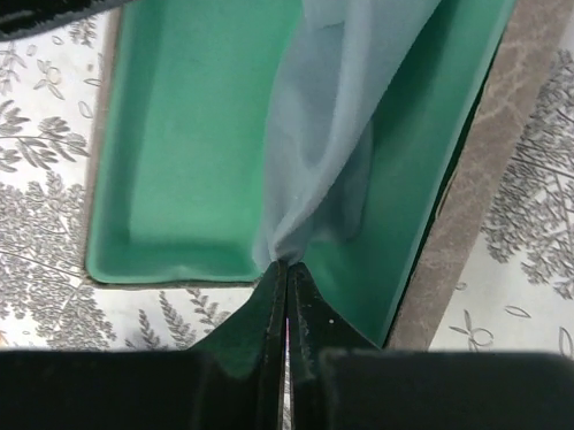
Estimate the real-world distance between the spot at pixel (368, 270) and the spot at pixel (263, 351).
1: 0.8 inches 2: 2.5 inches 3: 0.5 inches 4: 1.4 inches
2
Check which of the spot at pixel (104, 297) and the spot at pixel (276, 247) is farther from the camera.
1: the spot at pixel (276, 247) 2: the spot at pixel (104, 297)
2
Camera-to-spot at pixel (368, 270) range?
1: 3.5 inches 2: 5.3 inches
2
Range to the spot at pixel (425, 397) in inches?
1.2 inches
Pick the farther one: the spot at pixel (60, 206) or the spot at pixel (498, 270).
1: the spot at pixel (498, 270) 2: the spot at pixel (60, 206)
2
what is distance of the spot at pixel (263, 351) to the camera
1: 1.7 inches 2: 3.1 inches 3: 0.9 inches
2
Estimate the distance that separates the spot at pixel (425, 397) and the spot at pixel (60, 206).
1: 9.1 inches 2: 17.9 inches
1
